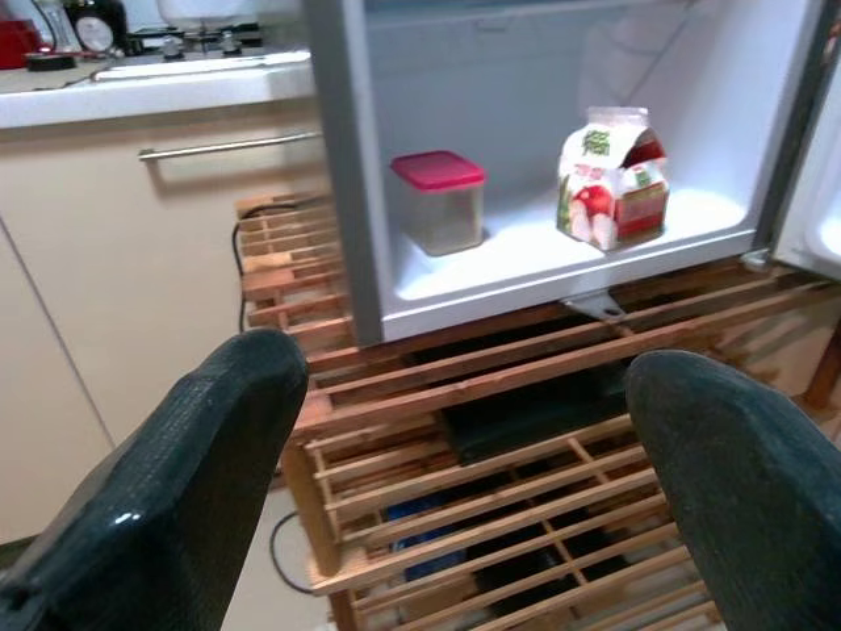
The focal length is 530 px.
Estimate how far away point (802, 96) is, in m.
0.418
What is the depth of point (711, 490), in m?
0.076
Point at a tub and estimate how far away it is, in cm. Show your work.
Position in the image: (438, 201)
Edges: (399, 209), (482, 195)
Size in pixels = sqrt((482 - 399)^2 + (209 - 195)^2) = 84 px
True size: about 7.4 cm
Depth = focal length * true size / size in pixels = 530 * 7.4 / 84 = 46.7 cm
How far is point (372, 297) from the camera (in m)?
0.385
